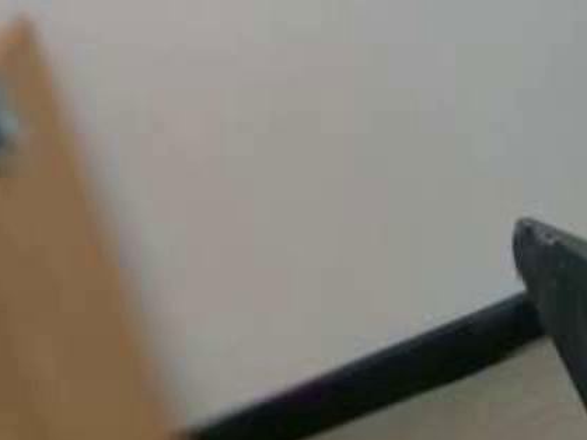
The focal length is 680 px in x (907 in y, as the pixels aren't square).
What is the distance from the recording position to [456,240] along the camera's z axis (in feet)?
2.764

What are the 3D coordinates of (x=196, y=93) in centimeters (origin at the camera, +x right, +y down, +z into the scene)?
(-10.4, -10.1, 71.3)

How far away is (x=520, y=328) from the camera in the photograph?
0.899 metres

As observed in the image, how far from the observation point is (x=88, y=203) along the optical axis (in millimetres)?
691

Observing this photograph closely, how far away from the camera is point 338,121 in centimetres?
76.0

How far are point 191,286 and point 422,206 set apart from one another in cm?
27.6

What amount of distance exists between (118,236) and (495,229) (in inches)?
17.37

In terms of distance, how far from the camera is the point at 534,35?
779 millimetres

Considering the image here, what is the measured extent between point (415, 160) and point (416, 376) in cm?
20.6

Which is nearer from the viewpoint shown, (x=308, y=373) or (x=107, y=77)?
(x=107, y=77)

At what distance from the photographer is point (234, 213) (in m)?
0.767

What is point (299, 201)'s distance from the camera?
780 mm

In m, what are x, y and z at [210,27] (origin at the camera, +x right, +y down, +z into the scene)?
(-0.087, -0.149, 0.695)

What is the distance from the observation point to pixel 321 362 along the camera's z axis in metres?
0.859

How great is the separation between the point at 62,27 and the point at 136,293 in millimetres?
243

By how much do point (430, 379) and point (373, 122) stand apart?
258mm

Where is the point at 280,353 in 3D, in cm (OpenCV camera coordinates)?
(-1.9, 12.1, 84.1)

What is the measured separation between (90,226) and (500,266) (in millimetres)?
488

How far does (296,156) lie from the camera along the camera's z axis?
761mm
